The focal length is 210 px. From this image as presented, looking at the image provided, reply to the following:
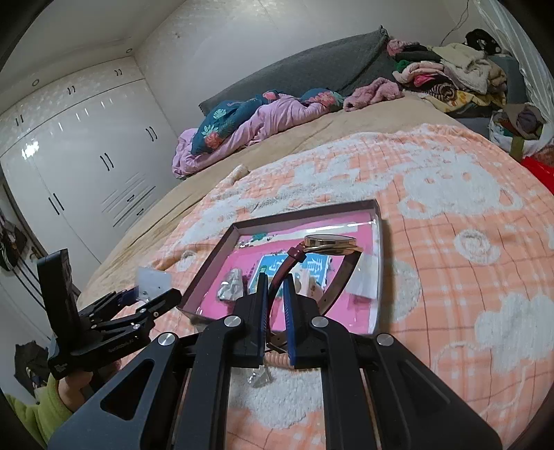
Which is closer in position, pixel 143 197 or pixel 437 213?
pixel 437 213

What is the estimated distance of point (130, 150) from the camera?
2.025 meters

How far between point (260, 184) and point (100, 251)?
2.046 meters

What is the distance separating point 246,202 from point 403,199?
438 millimetres

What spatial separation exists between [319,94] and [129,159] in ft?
7.223

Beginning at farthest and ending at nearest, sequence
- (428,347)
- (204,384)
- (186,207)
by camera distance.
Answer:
1. (186,207)
2. (428,347)
3. (204,384)

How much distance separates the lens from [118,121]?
1843mm

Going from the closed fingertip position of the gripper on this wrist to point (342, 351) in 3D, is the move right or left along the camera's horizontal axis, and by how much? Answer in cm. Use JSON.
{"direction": "right", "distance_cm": 2.1}

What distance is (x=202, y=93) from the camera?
7.049 ft

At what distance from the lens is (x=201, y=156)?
5.167 ft

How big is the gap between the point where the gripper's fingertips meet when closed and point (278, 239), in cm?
27.5

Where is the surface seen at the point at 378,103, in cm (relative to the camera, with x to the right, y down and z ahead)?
(65.0, -77.8, 105.4)

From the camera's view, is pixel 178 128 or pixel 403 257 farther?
pixel 178 128

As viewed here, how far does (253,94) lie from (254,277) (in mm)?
2066

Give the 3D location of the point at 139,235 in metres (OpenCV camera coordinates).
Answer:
(-0.743, 0.042, 0.990)

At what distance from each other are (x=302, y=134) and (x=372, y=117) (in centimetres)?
40.2

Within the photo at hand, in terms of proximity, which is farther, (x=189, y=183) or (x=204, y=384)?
(x=189, y=183)

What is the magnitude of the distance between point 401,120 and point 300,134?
0.596 metres

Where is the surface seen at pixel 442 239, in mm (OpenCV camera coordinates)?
(233, 17, 228)

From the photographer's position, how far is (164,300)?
0.181 meters

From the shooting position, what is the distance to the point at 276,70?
5.446 feet

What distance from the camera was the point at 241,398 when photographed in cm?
19.2

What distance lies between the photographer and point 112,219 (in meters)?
1.805

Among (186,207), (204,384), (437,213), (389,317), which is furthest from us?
(186,207)

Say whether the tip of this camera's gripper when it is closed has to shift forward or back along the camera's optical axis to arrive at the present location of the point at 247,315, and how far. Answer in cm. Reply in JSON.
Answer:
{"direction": "back", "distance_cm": 4.3}

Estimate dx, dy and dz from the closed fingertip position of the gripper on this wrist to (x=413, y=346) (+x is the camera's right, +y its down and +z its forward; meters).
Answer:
(0.138, 0.083, 0.026)

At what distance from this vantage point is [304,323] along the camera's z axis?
8.0 cm
